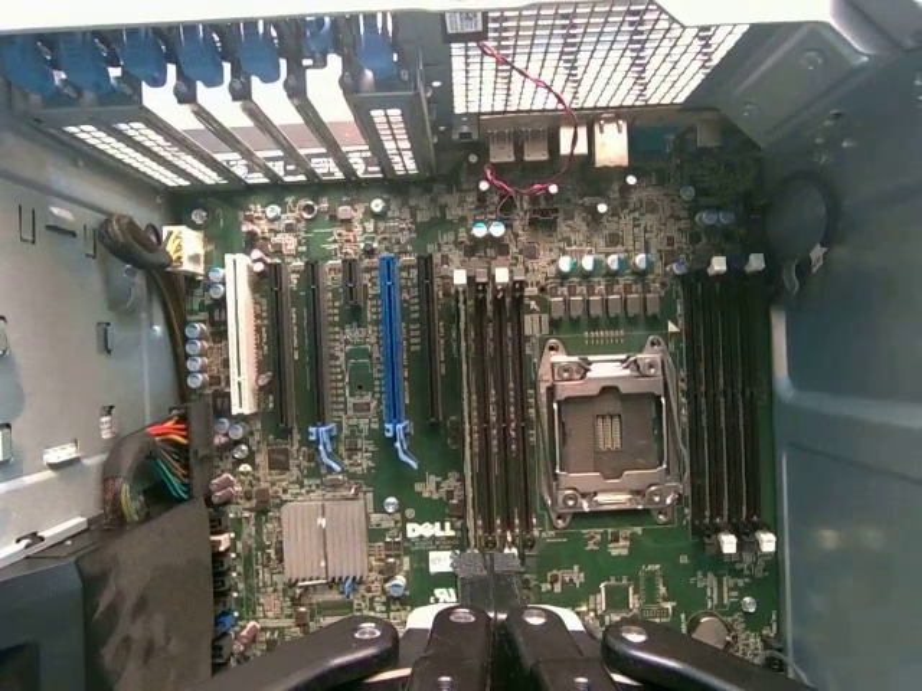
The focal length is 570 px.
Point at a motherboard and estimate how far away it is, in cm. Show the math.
Location: (447, 367)
Opposite edges: (217, 419), (769, 391)
Span in pixels = √((769 − 217)² + (419 − 391)²) = 553 px
True span ≈ 30.7 cm
Distance from the camera = focal length × true span / span in pixels = 570 × 30.7 / 553 = 31.6 cm
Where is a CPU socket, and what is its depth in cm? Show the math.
Location: (610, 406)
Opposite edges: (606, 355), (614, 510)
Span in pixels = √((614 − 606)² + (510 − 355)²) = 155 px
True span ≈ 8.5 cm
Distance from the camera = focal length × true span / span in pixels = 570 × 8.5 / 155 = 31.3 cm
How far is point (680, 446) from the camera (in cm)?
31.1
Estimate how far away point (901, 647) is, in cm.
22.6
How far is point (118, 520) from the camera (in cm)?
24.7
